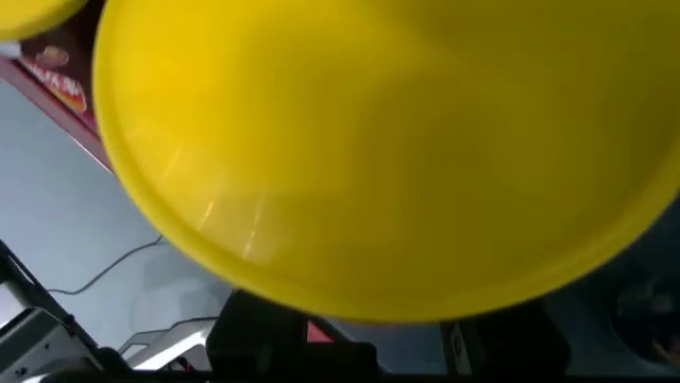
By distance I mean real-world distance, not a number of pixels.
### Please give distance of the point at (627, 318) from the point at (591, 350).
Roughly 3.8 cm.

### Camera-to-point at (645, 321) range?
Roughly 26.3 cm.

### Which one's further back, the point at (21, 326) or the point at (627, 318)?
The point at (21, 326).

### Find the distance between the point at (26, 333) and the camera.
Roughly 42.1 cm.

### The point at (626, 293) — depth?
Roughly 28.7 cm.

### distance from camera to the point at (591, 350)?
Roughly 27.9 cm.

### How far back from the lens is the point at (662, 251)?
Roughly 30.8 cm.

